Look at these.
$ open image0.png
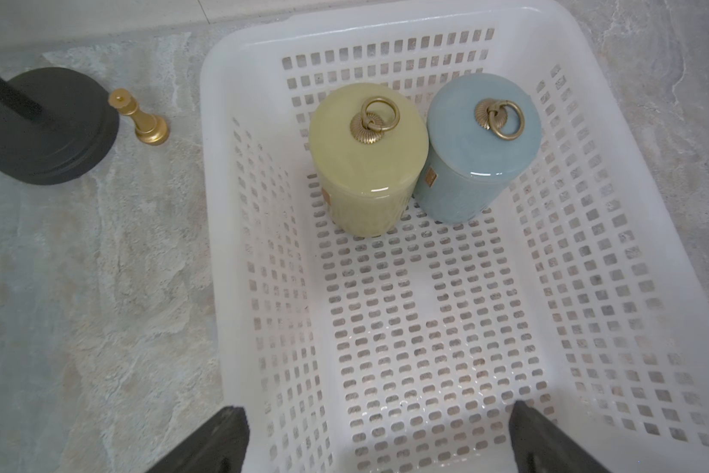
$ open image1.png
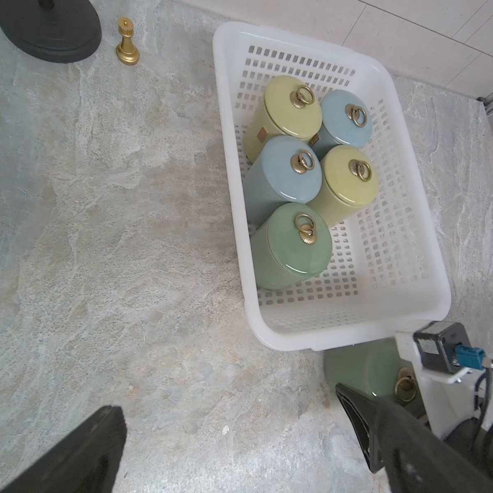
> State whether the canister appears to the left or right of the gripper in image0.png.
right
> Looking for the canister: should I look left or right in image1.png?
right
